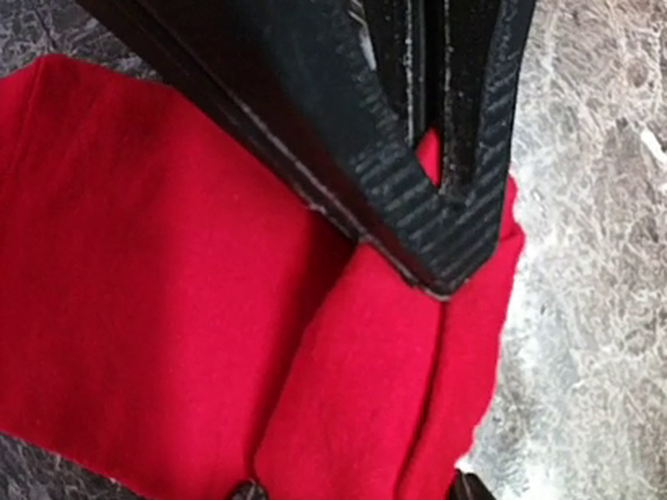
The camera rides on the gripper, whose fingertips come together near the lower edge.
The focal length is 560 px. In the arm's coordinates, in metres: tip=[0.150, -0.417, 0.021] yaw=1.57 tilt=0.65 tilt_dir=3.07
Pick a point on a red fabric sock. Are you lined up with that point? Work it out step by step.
Red fabric sock: pixel (114, 292)
Where the gripper would land if lowered vertically: (356, 497)
Error right in the image ≈ -0.046 m
Error up in the image ≈ 0.038 m
Image right, in the arm's axes = (cos(yaw), sin(yaw)) = (cos(1.57), sin(1.57)) = (0.001, 1.000)
Image up, in the arm's axes = (-sin(yaw), cos(yaw)) = (-1.000, 0.001)
Move = error right × image right + error up × image up = -0.046 × (0.001, 1.000) + 0.038 × (-1.000, 0.001) = (-0.038, -0.046) m
Goal = tip + move = (0.150, -0.417) + (-0.038, -0.046) = (0.112, -0.463) m
Length of the move = √((-0.038)² + (-0.046)²) = 0.060 m
Lined up (within 0.02 m)? 0.060 ≥ 0.02, so no
